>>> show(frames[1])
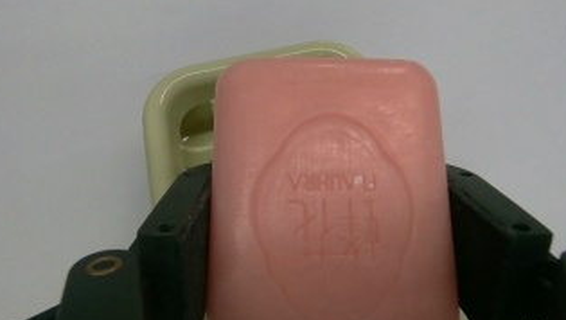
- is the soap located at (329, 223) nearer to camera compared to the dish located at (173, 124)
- Yes
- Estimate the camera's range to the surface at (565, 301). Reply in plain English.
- Depth: 6.1 centimeters.
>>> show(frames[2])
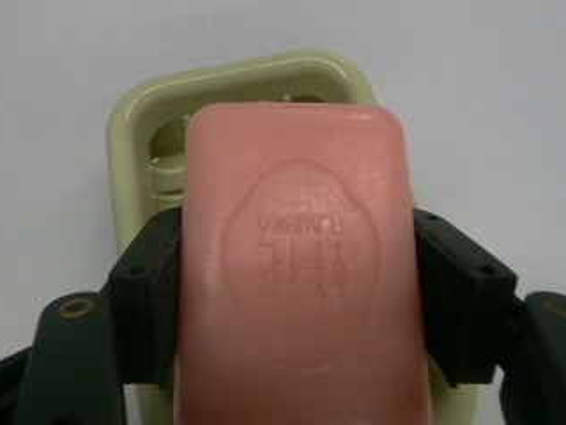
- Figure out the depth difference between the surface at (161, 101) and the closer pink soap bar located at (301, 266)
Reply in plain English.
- Roughly 4.3 centimeters.
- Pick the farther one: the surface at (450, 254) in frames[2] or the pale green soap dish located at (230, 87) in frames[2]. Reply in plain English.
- The pale green soap dish located at (230, 87) in frames[2] lies farther out.
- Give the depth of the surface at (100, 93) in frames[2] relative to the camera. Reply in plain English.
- Roughly 15.3 centimeters.
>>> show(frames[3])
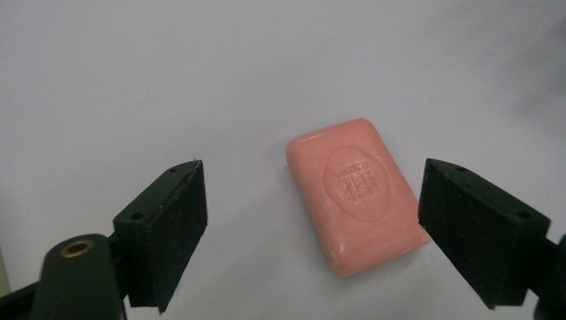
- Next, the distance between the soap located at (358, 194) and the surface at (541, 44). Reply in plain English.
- The distance is about 20.5 centimeters.
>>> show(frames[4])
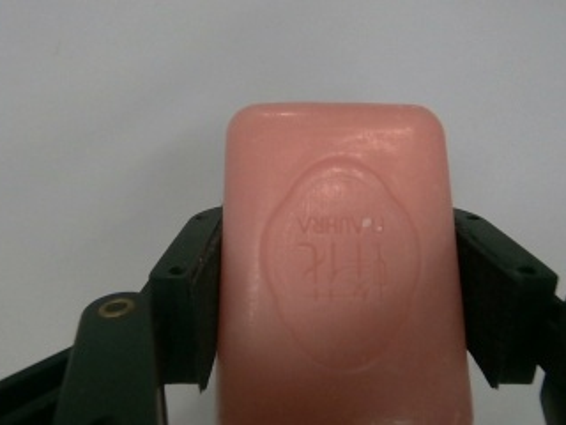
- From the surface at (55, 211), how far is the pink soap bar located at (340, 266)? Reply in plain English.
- Roughly 12.4 centimeters.
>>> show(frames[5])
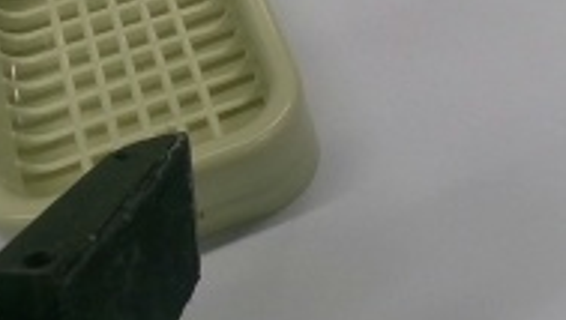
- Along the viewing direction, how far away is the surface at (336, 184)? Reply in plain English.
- Around 18.6 centimeters.
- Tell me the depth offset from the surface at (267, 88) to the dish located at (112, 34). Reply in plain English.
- By about 3.2 centimeters.
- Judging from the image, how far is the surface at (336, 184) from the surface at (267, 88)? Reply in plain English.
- Roughly 3.5 centimeters.
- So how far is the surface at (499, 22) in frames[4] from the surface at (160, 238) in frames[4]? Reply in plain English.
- Best guess: 17.7 centimeters.
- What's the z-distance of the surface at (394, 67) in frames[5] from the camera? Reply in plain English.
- It's roughly 20.4 centimeters from the lens.
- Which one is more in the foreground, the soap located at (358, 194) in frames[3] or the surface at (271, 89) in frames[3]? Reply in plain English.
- The soap located at (358, 194) in frames[3] is closer to the camera.
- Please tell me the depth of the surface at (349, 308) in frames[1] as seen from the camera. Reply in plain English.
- Estimated at 7.4 centimeters.
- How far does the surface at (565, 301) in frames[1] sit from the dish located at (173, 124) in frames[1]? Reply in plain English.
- They're about 12.0 centimeters apart.
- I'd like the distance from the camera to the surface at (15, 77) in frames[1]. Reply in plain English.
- About 17.7 centimeters from the camera.
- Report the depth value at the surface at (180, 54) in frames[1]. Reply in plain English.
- Somewhere near 18.2 centimeters.
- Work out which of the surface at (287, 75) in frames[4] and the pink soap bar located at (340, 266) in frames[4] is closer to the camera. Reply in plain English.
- The pink soap bar located at (340, 266) in frames[4].
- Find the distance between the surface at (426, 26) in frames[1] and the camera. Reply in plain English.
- It's about 19.0 centimeters away.
